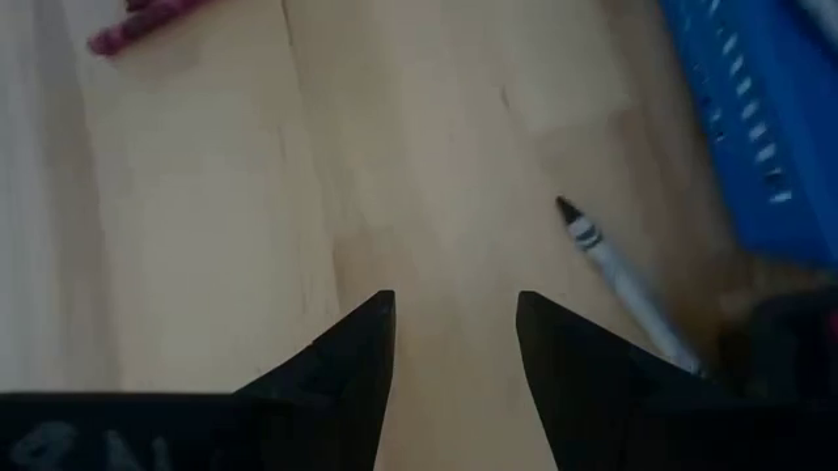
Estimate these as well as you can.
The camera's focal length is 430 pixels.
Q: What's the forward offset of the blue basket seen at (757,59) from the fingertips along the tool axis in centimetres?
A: roughly 2.3 cm
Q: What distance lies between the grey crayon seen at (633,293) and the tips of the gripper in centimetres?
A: roughly 8.3 cm
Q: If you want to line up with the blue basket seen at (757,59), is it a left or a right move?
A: right
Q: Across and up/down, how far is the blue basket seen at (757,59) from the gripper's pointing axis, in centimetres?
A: 7.7 cm right and 6.2 cm up
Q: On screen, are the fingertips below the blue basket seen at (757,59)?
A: yes
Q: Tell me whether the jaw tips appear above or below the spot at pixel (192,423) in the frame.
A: above
